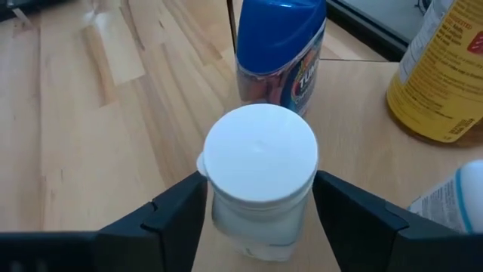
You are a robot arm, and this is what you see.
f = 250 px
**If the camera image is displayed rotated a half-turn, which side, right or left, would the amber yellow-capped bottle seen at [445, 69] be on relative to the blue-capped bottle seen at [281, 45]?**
left

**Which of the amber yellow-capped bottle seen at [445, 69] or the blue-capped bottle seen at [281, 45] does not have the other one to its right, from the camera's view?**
the amber yellow-capped bottle

